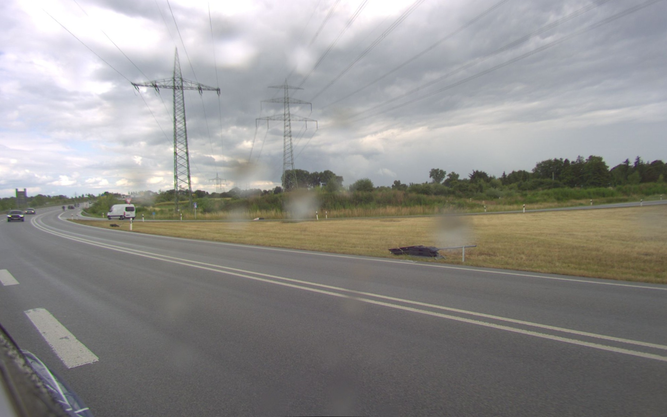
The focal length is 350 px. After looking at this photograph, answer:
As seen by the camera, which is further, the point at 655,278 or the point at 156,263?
the point at 156,263

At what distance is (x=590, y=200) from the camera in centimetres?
6160

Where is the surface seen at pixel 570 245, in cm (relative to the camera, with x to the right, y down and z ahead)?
(889, 134, 1271)

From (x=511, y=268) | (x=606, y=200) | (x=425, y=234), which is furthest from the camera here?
(x=606, y=200)

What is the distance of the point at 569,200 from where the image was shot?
6982 centimetres

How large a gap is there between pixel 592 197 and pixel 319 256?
83.4m

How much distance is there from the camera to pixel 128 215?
57643 mm

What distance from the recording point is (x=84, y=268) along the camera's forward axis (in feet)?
32.1

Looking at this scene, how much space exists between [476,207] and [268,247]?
2159 inches

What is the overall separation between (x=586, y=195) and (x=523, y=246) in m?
76.3

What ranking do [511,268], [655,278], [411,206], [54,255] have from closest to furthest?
[655,278] < [511,268] < [54,255] < [411,206]

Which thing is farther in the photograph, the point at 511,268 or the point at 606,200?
the point at 606,200

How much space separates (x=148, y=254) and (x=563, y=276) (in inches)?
510

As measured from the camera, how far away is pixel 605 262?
31.5ft

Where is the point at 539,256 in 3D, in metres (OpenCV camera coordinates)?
(6.44, 1.47, 10.58)

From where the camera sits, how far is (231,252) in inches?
522

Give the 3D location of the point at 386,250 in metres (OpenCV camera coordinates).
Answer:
(2.34, 1.66, 13.86)

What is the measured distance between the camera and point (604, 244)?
12.6 metres

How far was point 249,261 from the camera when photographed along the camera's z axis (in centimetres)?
1076

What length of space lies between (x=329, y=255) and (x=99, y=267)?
6843mm

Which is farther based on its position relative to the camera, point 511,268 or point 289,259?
point 289,259

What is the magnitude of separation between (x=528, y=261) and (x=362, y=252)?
5179 mm

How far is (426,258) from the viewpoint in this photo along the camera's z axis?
10.4m
